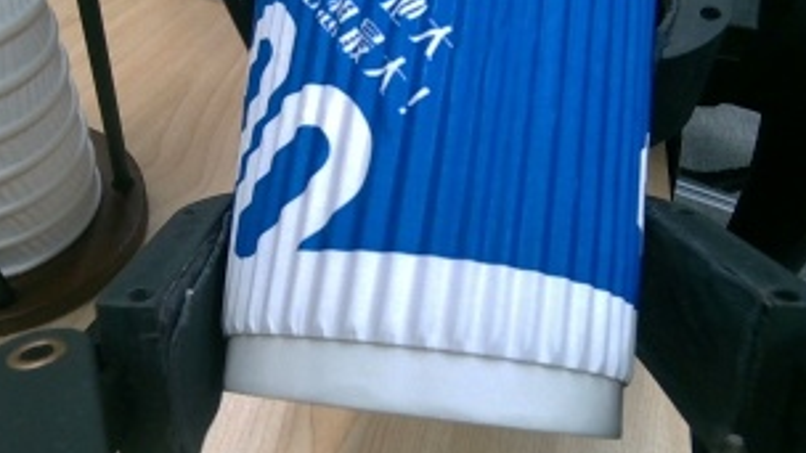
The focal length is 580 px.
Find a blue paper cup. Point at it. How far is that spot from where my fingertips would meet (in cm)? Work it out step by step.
Where the fingertips would meet: at (418, 237), depth ≈ 11.4 cm
Blue paper cup: at (436, 258), depth ≈ 6.3 cm
Forward = object depth - fingertip depth = 6.3 - 11.4 = -5.1 cm
Right of the fingertips ≈ -0.2 cm
Down from the fingertips ≈ -0.1 cm
Distance = sqrt(forward^2 + right^2 + down^2) = sqrt((-5.1)^2 + (-0.2)^2 + (-0.1)^2) = 5.1 cm
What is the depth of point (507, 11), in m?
0.07
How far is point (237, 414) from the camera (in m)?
0.20
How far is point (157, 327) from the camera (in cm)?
6.6
